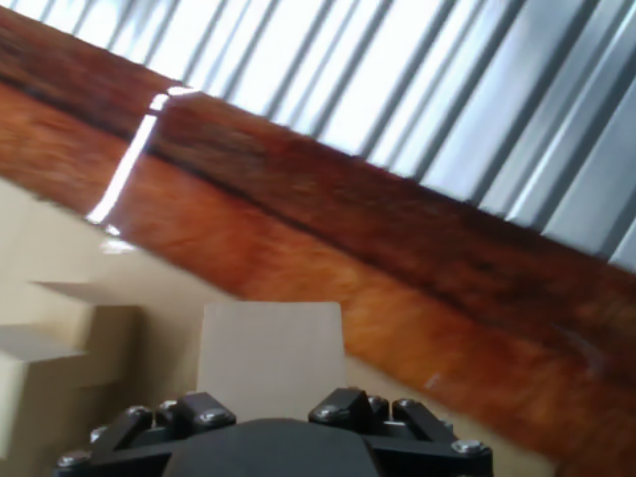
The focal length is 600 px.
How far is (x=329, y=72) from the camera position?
43.3cm

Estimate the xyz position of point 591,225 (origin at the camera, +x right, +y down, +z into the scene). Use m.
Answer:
(0.165, -0.008, 0.375)

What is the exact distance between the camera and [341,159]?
424 millimetres

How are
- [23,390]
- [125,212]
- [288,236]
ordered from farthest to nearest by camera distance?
[125,212] → [288,236] → [23,390]

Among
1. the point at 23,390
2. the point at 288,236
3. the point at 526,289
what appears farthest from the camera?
the point at 288,236

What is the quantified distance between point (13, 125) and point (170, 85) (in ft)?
0.519

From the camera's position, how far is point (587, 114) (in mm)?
380

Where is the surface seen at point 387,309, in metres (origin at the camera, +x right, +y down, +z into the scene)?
(0.047, 0.048, 0.406)

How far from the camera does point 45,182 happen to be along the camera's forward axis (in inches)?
19.63

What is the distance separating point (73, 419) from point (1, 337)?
85 mm

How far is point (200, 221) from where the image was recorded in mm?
453

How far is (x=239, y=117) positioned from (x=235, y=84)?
26 millimetres

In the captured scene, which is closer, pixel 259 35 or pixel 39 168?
pixel 259 35

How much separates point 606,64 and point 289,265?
0.785 ft

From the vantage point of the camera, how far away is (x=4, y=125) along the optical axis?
51.8 centimetres

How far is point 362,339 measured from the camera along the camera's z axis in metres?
0.410

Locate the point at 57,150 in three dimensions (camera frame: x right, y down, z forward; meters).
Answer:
(-0.222, -0.075, 0.499)

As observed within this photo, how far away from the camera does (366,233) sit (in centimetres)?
41.5

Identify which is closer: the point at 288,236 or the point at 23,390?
the point at 23,390

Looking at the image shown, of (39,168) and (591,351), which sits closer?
(591,351)

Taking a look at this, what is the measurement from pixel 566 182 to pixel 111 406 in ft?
1.179

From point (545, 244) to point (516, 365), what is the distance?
0.077 m

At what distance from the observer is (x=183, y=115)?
465 mm
